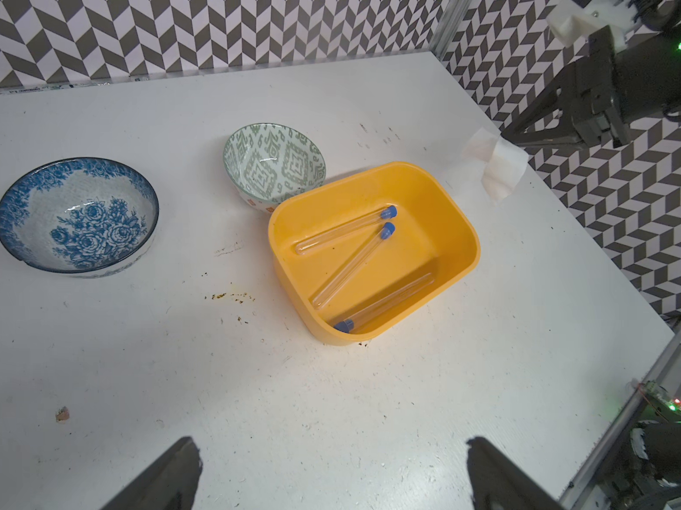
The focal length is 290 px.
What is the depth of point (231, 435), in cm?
27.1
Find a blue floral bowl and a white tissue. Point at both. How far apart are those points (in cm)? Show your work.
Blue floral bowl: pixel (78, 211), depth ≈ 29.8 cm
White tissue: pixel (504, 158), depth ≈ 34.1 cm
Offset in the image plane ≈ 46.8 cm
Depth offset = 34.1 − 29.8 = 4.3 cm
Straight-line distance = √(offset in the image plane² + depth offset²) = √(46.8² + 4.3²) = 47.0 cm
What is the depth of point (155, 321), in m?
0.295
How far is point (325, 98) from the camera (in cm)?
51.2
